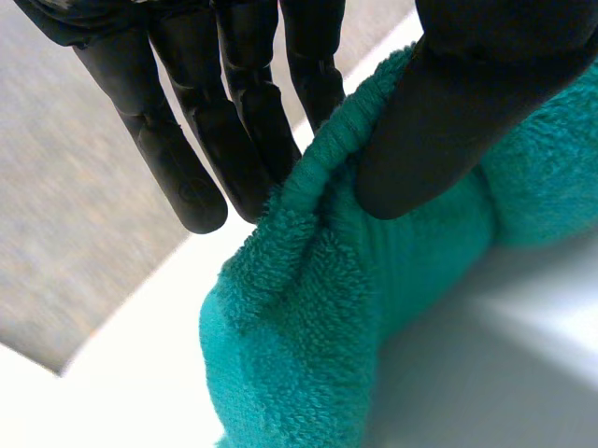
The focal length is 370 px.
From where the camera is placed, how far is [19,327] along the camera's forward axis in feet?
1.999

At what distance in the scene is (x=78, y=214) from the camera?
0.611 meters

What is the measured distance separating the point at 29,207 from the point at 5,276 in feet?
0.395

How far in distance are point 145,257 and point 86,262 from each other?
3.73 inches

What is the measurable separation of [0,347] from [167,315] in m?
0.309

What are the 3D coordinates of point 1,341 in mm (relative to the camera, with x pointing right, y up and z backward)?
(-495, -189, -603)

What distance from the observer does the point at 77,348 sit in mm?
646

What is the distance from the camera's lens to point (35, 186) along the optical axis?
583 mm

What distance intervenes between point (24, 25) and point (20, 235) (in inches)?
12.62

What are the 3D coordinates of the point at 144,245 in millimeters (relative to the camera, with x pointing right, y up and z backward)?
(-279, -32, -656)

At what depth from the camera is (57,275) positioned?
61.6cm

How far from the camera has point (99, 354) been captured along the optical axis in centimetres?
62.2

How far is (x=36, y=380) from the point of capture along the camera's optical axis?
0.592m

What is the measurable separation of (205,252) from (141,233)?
124mm

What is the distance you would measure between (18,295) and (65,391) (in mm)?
178

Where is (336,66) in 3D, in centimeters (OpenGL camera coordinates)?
(7.5, 32.6, -74.1)

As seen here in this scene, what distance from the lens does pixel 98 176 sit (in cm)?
61.2

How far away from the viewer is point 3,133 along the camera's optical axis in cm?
55.6

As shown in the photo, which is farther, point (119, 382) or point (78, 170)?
point (78, 170)

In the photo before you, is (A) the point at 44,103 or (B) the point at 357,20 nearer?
(A) the point at 44,103

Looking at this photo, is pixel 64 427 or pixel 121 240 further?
pixel 121 240
